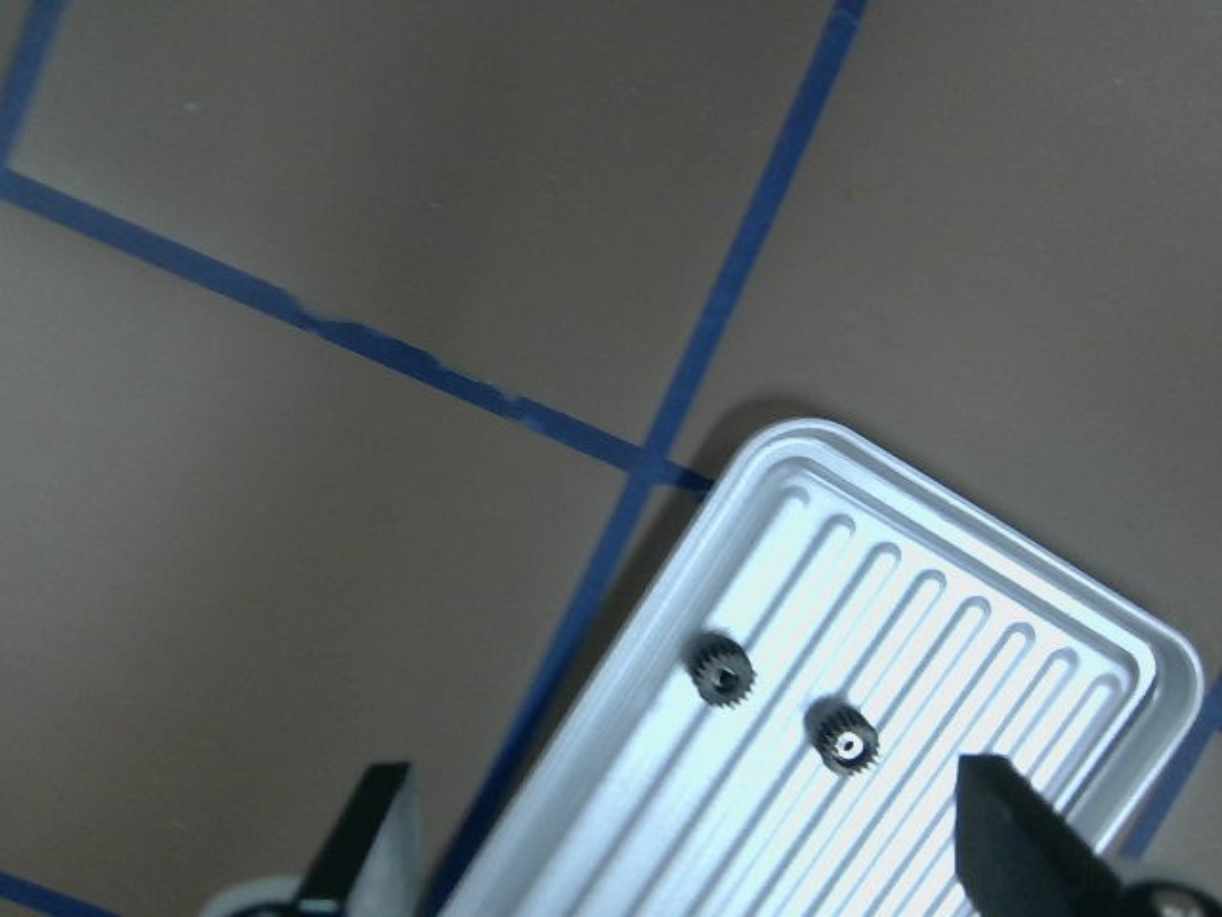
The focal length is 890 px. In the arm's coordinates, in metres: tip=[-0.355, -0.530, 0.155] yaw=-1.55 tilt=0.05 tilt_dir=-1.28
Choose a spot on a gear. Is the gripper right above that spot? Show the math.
Gear: pixel (722, 673)
Spot straight below the gripper: (627, 576)
Gap right in the image ~ 0.033 m
Gap up in the image ~ -0.036 m
Image right, in the arm's axes = (cos(yaw), sin(yaw)) = (cos(-1.55), sin(-1.55)) = (0.021, -1.000)
Image up, in the arm's axes = (-sin(yaw), cos(yaw)) = (1.000, 0.021)
Move = gap right * image right + gap up * image up = 0.033 * (0.021, -1.000) + (-0.036) * (1.000, 0.021) = (-0.035, -0.034) m
Goal = tip + move = (-0.355, -0.530) + (-0.035, -0.034) = (-0.390, -0.564) m
Length of the move = sqrt((-0.035)**2 + (-0.034)**2) = 0.049 m
Lined up (within 0.02 m)? 0.049 >= 0.02, so no
